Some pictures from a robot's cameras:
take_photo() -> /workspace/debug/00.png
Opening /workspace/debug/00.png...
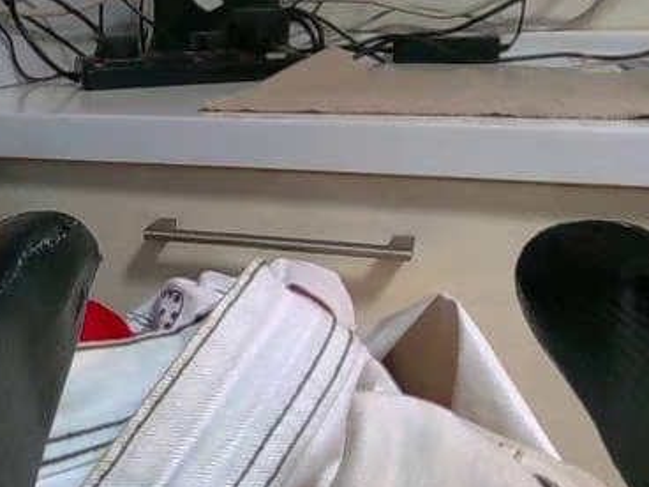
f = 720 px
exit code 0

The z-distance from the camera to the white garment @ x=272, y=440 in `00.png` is 18 centimetres.
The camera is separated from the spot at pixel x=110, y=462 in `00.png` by 16 centimetres.
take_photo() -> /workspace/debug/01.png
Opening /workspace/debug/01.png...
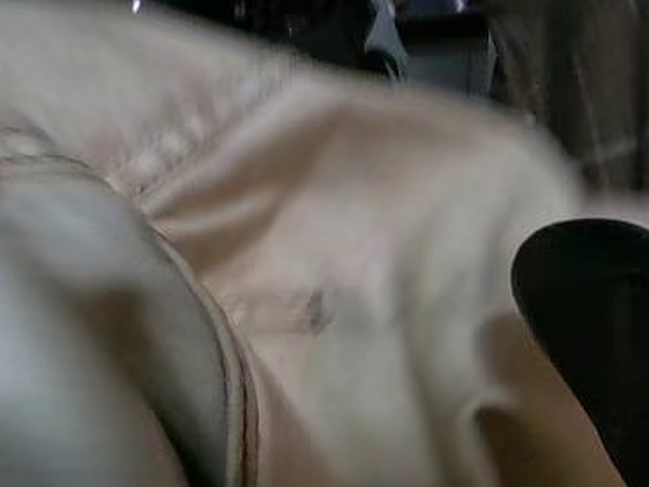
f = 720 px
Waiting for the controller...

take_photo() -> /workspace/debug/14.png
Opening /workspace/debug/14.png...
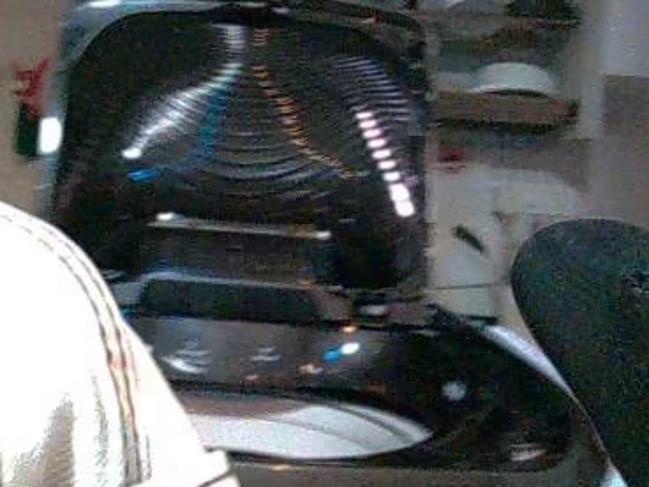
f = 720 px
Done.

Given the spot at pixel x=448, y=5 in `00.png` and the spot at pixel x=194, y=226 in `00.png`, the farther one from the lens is the spot at pixel x=448, y=5 in `00.png`.
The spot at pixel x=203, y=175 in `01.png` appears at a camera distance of 13 centimetres.
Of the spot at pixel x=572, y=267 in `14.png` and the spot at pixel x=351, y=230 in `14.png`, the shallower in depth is the spot at pixel x=572, y=267 in `14.png`.
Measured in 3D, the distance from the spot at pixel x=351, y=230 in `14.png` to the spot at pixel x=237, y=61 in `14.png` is 23 centimetres.
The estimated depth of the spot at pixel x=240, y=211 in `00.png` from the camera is 52 centimetres.
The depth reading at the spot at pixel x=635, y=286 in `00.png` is 8 centimetres.
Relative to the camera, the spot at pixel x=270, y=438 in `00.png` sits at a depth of 18 centimetres.
